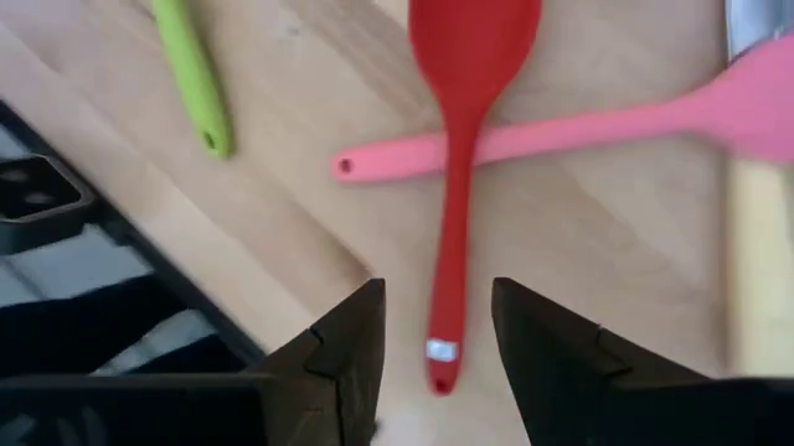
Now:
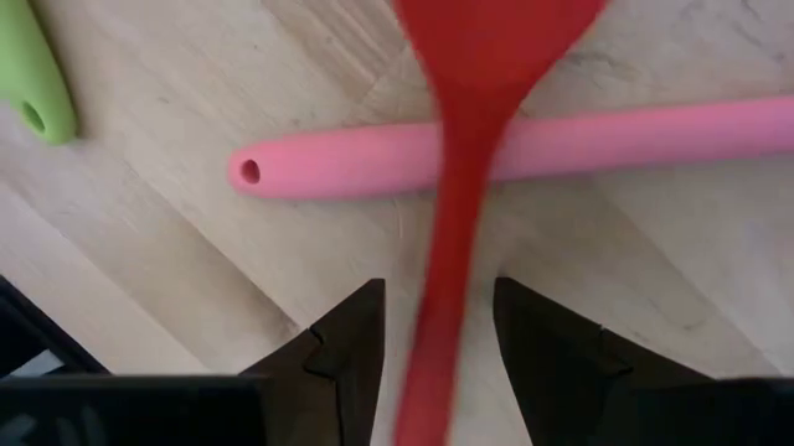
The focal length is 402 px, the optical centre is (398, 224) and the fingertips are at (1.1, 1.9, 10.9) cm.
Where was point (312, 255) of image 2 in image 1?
[383, 218]
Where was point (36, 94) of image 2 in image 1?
[213, 126]
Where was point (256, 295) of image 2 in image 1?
[341, 253]
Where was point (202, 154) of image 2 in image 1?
[310, 158]
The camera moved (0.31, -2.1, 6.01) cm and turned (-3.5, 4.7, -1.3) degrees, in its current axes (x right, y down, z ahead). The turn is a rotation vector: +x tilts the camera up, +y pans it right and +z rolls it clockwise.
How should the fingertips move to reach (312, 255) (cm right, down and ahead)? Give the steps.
Same point in image 1: (383, 218)
Lens distortion: small
With the camera's turn undone = (383, 218) rotated by (3.5, -4.7, 1.3) degrees = (350, 193)
Shift in y = 193 - 255 = -62 px
Pixels from centre = 193 - 224 = -31 px
Depth = (focal length · move down - pixels from centre · move ahead) / shift = (402 · (-2.1) - (-31) · 6.01) / (-62) = (-844.2 - (-186.31)) / (-62) = -657.89 / (-62) = 10.6 cm
Right of the camera = (x - centre x) · depth / focal length = (312 - 398) · 10.6 / 402 = -2.3 cm
Down from the camera = (y - centre y) · depth / focal length = (255 - 224) · 10.6 / 402 = 0.8 cm
From the fingertips = (right, down, depth) - fingertips = (-2.3, 0.8, 10.6) - (1.1, 1.9, 10.9) = (-3.4, -1.1, -0.3) cm
Between the fingers? maybe
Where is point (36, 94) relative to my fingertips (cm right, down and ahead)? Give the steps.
Same point in image 1: (213, 126)
Lens distortion: small
With the camera's turn undone = (213, 126) rotated by (3.5, -4.7, 1.3) degrees = (170, 90)
Shift in x = 170 - 36 = 134 px
Pixels from centre = 170 - 398 = -228 px
Depth = (focal length · move right - pixels from centre · move ahead) / shift = (402 · 0.31 - (-228) · 6.01) / 134 = (124.62 - (-1370.28)) / 134 = 1494.9 / 134 = 11.2 cm
Right of the camera = (x - centre x) · depth / focal length = (36 - 398) · 11.2 / 402 = -10.1 cm
Down from the camera = (y - centre y) · depth / focal length = (94 - 224) · 11.2 / 402 = -3.6 cm
From the fingertips = (right, down, depth) - fingertips = (-10.1, -3.6, 11.2) - (1.1, 1.9, 10.9) = (-11.2, -5.5, 0.3) cm
Between the fingers? no
